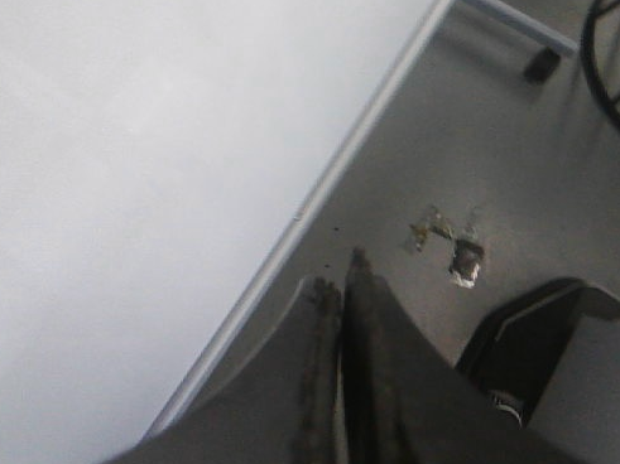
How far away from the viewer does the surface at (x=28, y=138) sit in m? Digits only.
0.277
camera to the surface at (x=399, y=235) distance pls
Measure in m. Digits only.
1.138
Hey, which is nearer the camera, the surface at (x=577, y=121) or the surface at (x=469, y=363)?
surface at (x=469, y=363)
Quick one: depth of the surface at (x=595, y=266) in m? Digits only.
1.123
